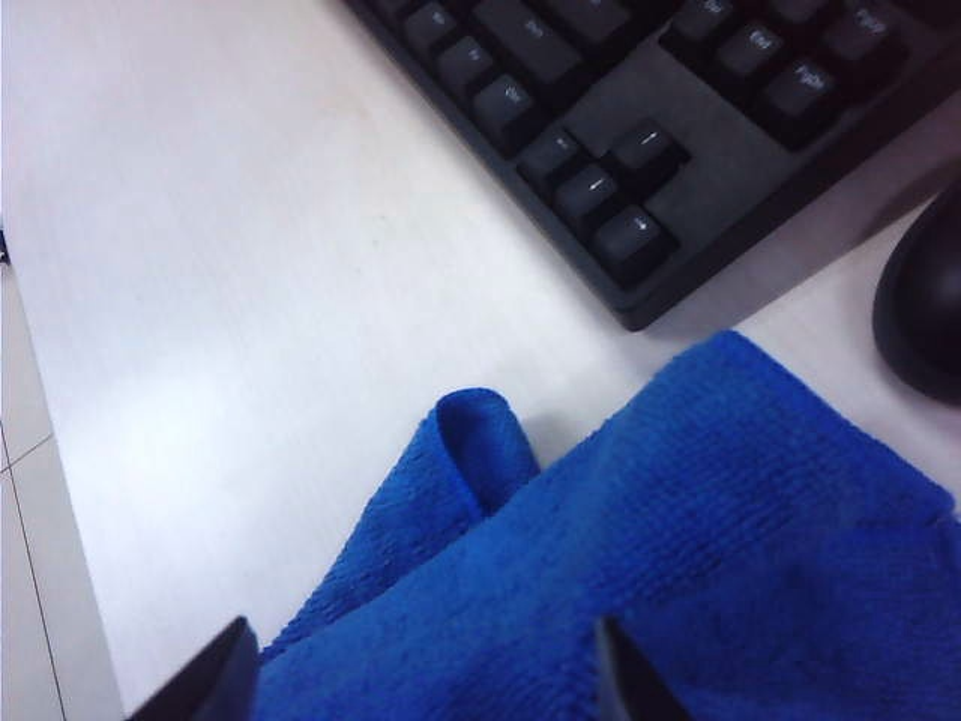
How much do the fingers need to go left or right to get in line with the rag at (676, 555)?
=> 0.040 meters to the right
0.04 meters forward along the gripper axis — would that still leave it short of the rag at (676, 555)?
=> nope
